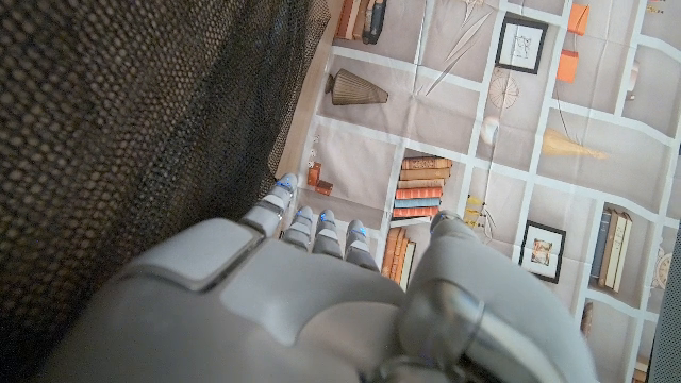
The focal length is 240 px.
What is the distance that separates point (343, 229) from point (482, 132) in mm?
357

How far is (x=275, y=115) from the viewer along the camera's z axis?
265 millimetres

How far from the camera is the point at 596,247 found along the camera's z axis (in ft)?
1.70

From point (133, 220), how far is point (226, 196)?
3.46 inches

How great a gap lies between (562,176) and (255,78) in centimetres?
63.3

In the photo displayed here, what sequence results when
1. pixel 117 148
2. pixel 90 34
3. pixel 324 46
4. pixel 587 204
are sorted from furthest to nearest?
1. pixel 587 204
2. pixel 324 46
3. pixel 117 148
4. pixel 90 34

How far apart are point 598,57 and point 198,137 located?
784 millimetres

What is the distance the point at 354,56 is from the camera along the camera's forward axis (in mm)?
508

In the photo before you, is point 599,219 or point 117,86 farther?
point 599,219

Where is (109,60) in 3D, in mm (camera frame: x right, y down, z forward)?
(-96, -52, 96)

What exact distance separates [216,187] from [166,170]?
57mm

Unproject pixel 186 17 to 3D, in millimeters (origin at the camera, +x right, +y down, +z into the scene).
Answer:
(-85, -91, 127)

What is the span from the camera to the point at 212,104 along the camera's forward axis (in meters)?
0.17

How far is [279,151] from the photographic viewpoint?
0.29m

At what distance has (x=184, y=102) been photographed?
0.14m

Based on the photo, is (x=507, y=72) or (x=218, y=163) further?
(x=507, y=72)

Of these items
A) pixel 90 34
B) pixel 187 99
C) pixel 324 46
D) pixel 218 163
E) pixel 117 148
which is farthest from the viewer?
pixel 324 46

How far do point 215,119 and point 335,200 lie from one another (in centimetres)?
33.8

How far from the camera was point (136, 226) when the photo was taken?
130 millimetres

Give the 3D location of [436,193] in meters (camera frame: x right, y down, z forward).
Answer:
(0.197, -0.013, 0.507)

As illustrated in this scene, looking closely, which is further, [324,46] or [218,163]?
[324,46]

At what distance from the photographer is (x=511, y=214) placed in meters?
0.51

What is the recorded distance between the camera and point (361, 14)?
0.51 metres
